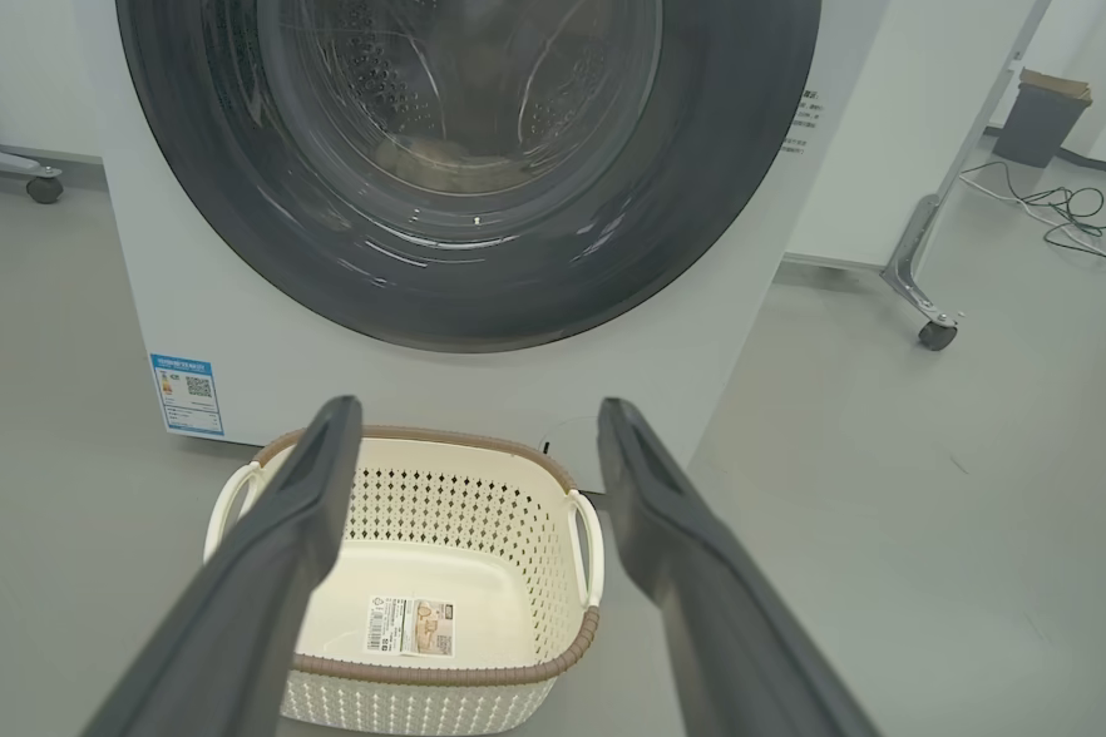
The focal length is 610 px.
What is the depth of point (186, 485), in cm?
68.8
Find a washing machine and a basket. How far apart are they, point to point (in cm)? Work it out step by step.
Washing machine: at (474, 97), depth ~ 50.6 cm
Basket: at (463, 500), depth ~ 61.1 cm
Gap in the image plane ~ 36.4 cm
Depth gap = 61.1 - 50.6 = 10.5 cm
Total distance = sqrt(gap in the image plane**2 + depth gap**2) = sqrt(36.4**2 + 10.5**2) = 37.9 cm
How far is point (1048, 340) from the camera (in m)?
1.215
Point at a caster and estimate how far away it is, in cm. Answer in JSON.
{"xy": [45, 187], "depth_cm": 126.4}
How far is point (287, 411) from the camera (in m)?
0.668
